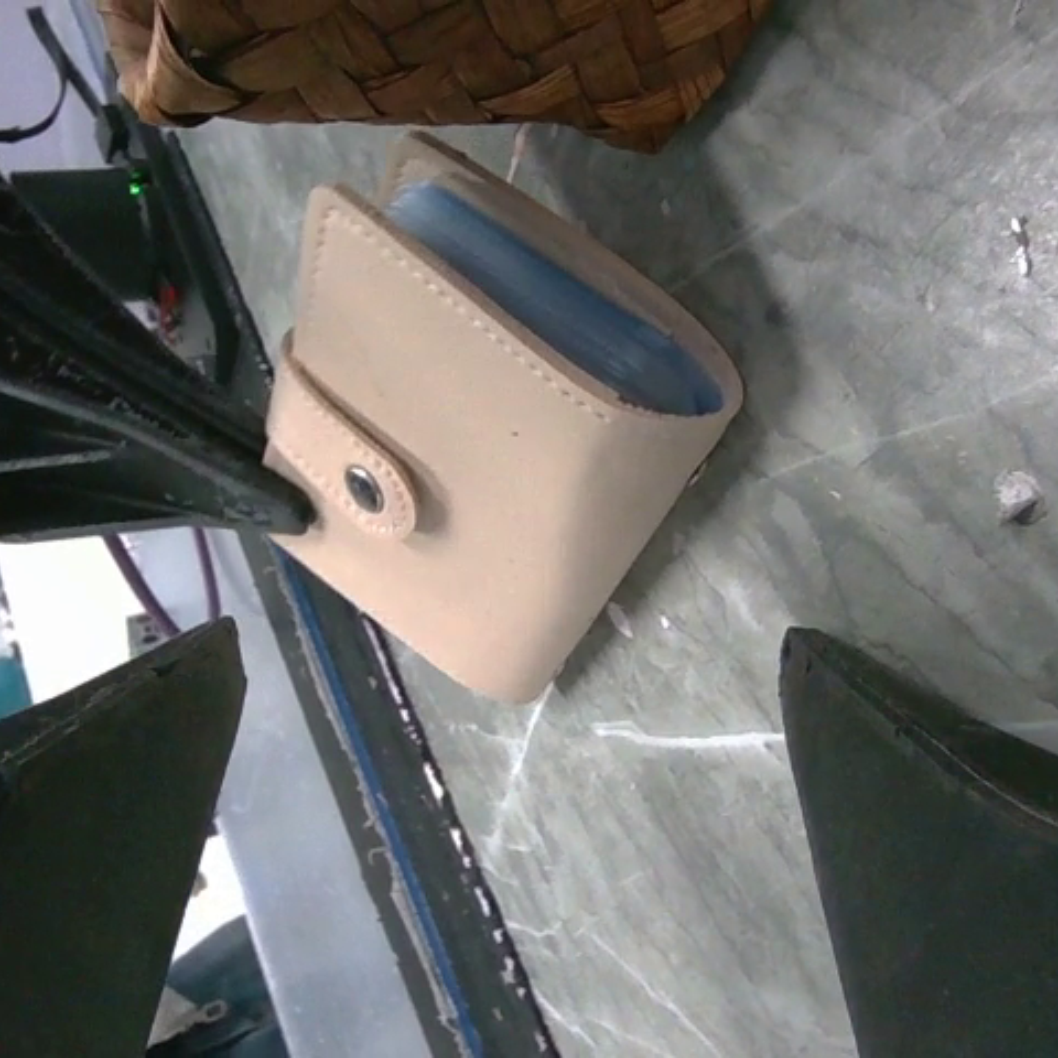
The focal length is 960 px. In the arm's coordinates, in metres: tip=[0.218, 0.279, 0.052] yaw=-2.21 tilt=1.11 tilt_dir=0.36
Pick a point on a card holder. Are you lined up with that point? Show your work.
Card holder: pixel (490, 479)
Going straight down, the gripper lands at: (713, 588)
Error right in the picture ~ -0.022 m
Error up in the picture ~ 0.019 m
Picture right, in the arm's axes = (cos(yaw), sin(yaw)) = (cos(-2.21), sin(-2.21)) = (-0.597, -0.803)
Picture up, in the arm's axes = (-sin(yaw), cos(yaw)) = (0.803, -0.597)
Move = error right * picture right + error up * picture up = -0.022 * (-0.597, -0.803) + 0.019 * (0.803, -0.597) = (0.028, 0.006) m
Target = tip + move = (0.218, 0.279) + (0.028, 0.006) = (0.246, 0.285) m
Distance to move = sqrt(0.028**2 + 0.006**2) = 0.029 m
Lined up (within 0.02 m)? 0.029 >= 0.02, so no
